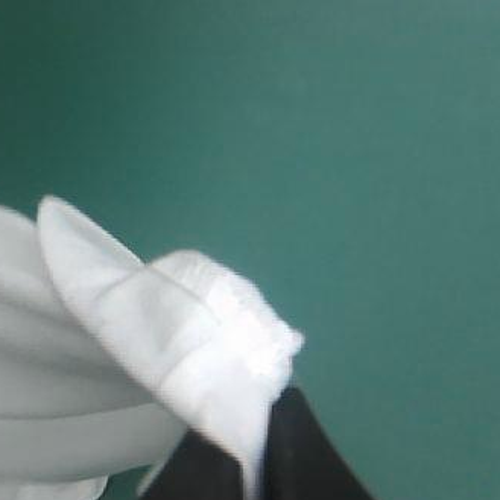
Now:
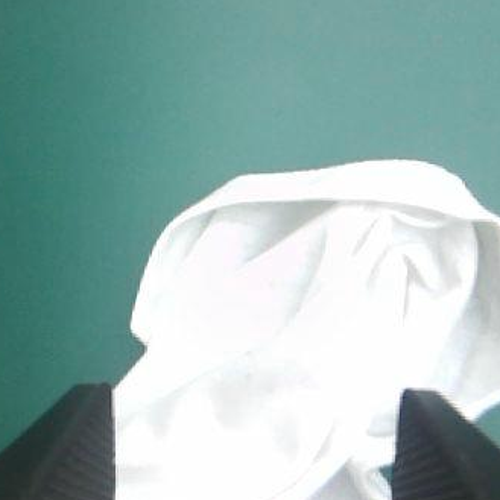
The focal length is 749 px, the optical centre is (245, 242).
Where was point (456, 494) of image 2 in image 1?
on the gripper
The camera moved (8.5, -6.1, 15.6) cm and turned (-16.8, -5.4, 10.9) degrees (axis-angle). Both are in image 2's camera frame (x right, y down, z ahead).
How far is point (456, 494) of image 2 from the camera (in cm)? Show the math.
In image 1: it moves with the camera, so can't triangulate
Estimated depth: about 9.2 cm
